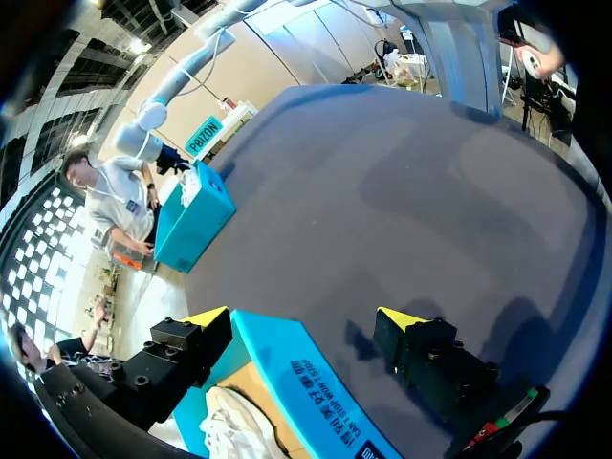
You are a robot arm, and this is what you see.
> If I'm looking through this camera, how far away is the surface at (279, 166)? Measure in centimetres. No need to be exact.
58 cm
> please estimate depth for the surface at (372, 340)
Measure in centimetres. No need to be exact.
25 cm
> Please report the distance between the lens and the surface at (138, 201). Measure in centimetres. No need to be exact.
102 cm
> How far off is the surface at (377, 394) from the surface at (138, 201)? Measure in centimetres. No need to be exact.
155 cm
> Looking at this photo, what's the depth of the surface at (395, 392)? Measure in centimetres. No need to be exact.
20 cm
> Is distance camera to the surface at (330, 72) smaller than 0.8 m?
Nope
